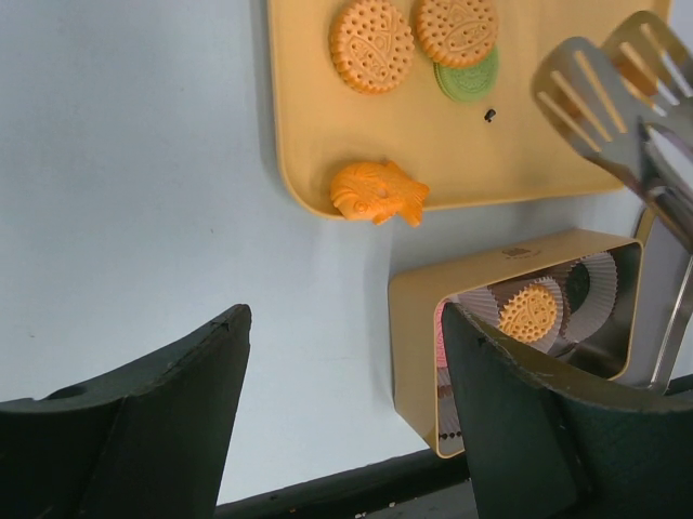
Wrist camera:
Q1. Suppose a depth sensor's output is colored so far things are bright and near things are dark. Which of the paper cup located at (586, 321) or the orange cookie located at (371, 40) shows up darker?
A1. The orange cookie.

Q2. Suppose the image is mirrored top-to-bottom; is the orange cookie then positioned higher in it than the paper cup?
A2. No.

Q3. If this photo were flipped upside down, would the orange cookie appear below the orange fish-shaped snack?
A3. Yes.

Q4. Judging sizes from this photo as if everything were the same distance away, would you overestimate or underestimate the size of the paper cup relative to the orange cookie?
A4. Underestimate.

Q5. Does the orange cookie sit sideways between the paper cup and the image's left edge?
A5. Yes.

Q6. Which way should the tray located at (472, 161) slide to get farther from the centre of the photo, right or left?
A6. Right.

